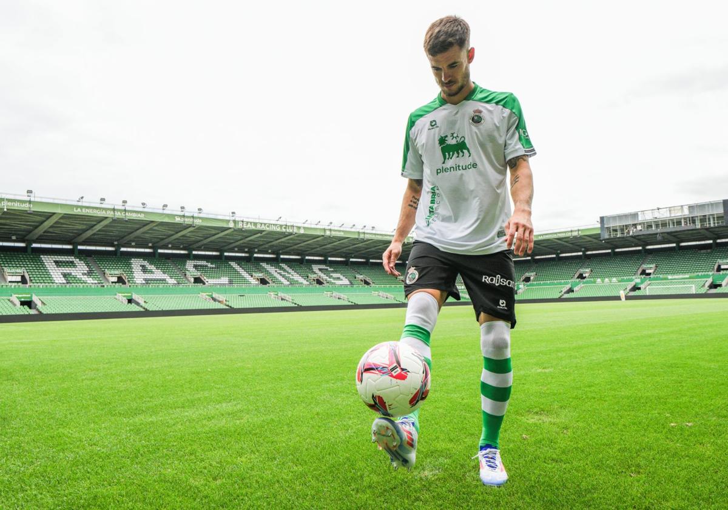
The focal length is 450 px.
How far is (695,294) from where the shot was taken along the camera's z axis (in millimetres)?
36406

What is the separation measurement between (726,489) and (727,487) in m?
0.02

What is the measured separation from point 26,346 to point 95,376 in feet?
16.4

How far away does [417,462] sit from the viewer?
254cm

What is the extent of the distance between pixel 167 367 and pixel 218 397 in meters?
2.35

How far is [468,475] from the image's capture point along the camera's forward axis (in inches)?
92.4

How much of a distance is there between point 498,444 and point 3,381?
218 inches

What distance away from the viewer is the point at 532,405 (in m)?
3.67

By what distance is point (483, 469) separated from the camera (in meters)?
2.31

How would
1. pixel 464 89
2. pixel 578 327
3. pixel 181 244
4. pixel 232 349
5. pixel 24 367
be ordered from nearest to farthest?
pixel 464 89 < pixel 24 367 < pixel 232 349 < pixel 578 327 < pixel 181 244

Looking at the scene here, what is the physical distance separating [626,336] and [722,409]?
18.9 feet

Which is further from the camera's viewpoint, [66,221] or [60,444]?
[66,221]

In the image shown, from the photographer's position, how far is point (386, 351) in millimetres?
2260

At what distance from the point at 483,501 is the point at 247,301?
115 ft

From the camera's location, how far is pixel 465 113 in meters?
2.73

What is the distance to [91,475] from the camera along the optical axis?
94.5 inches

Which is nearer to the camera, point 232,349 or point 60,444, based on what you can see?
point 60,444

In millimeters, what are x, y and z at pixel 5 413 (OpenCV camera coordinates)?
(-2977, 1311, 3719)

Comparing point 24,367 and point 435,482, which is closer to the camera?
point 435,482

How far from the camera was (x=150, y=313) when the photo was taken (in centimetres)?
2816

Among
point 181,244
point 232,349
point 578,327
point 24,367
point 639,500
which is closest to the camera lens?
point 639,500

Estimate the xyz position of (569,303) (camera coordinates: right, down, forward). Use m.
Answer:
(15.91, 3.78, 34.72)

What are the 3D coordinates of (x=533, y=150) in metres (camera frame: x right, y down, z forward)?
(1.00, -0.61, 2.65)
